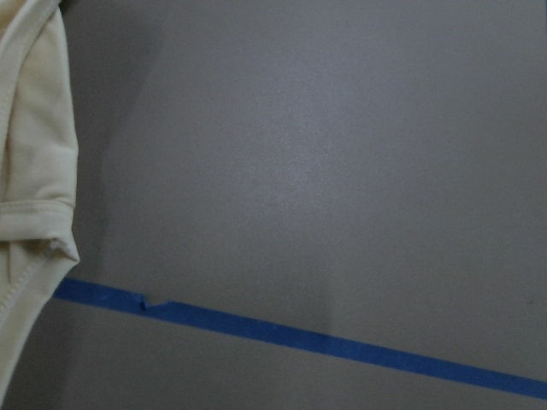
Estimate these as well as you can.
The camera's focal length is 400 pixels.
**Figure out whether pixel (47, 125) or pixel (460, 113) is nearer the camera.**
Pixel (47, 125)

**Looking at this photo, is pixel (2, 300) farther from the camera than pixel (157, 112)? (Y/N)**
N

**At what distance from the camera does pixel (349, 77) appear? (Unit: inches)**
10.4 inches

